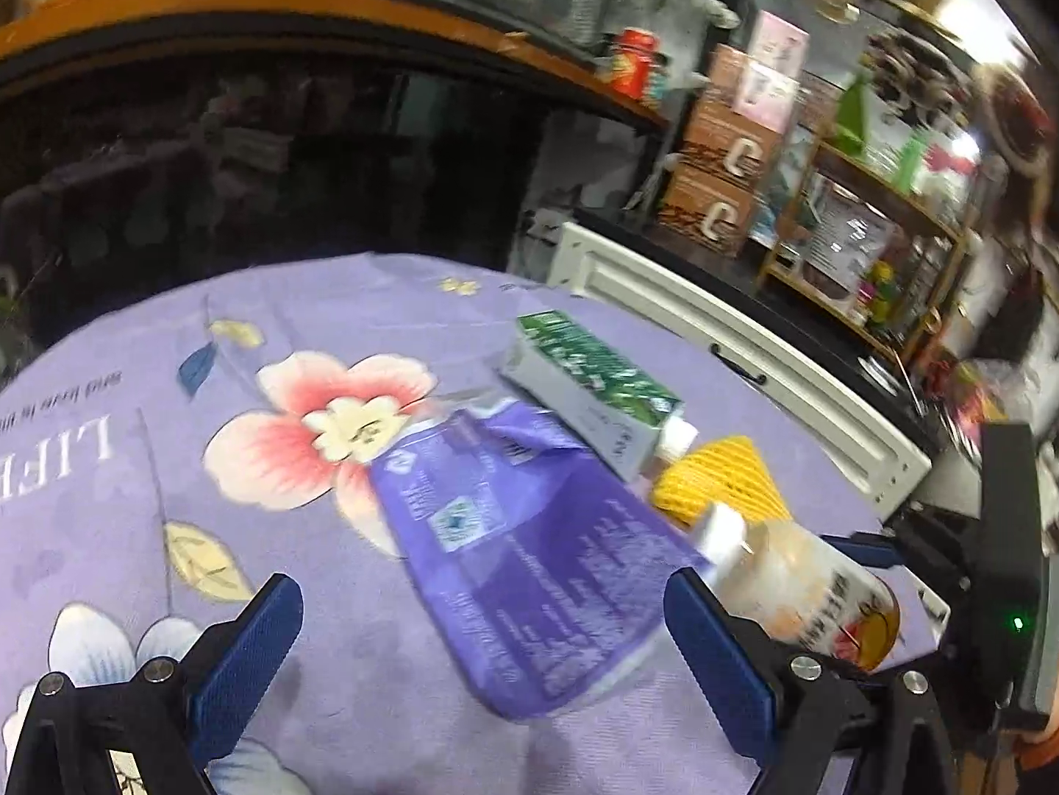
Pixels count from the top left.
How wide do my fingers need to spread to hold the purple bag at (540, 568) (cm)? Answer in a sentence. The true width of the purple bag at (540, 568) is 9.9 cm.
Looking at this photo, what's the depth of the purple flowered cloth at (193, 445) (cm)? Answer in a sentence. The distance between the lens and the purple flowered cloth at (193, 445) is 20.9 cm.
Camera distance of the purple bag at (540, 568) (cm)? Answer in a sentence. The purple bag at (540, 568) lies at roughly 18.3 cm from the camera.
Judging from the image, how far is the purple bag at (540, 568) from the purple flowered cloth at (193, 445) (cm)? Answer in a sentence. The purple bag at (540, 568) and the purple flowered cloth at (193, 445) sit about 19.0 cm from each other.
